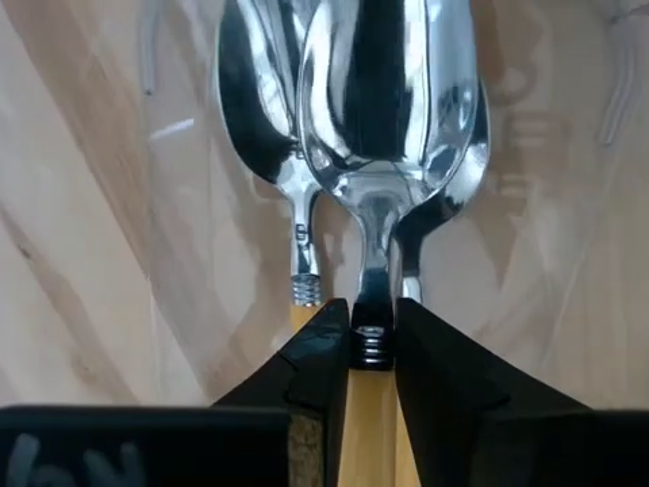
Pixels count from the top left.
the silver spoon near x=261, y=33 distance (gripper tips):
0.08 m
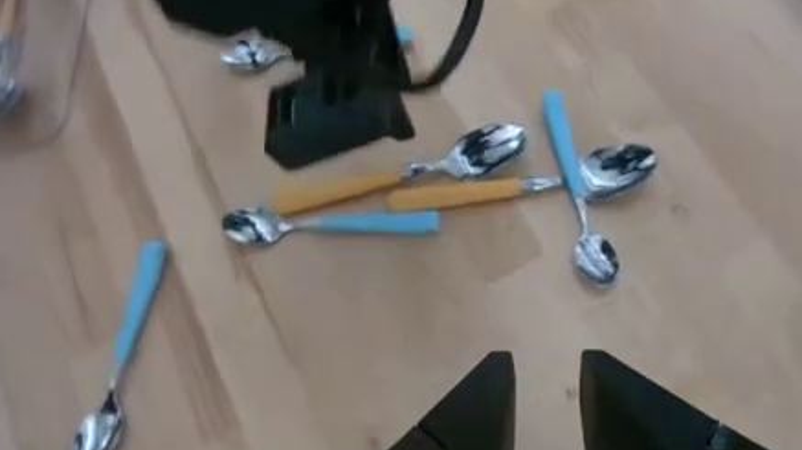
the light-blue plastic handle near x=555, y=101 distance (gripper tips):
0.37 m
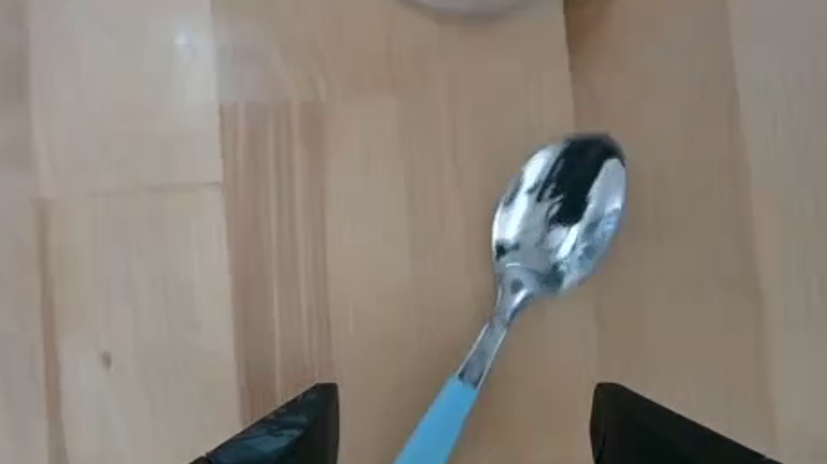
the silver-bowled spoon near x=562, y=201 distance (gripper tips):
0.06 m
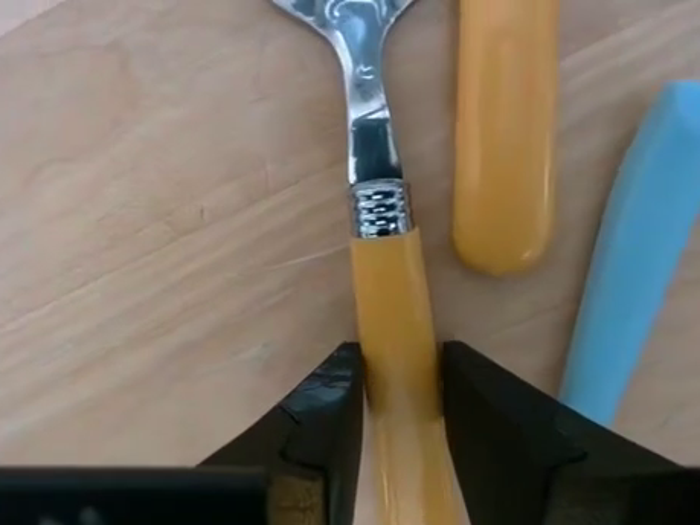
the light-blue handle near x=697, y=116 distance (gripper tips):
0.07 m
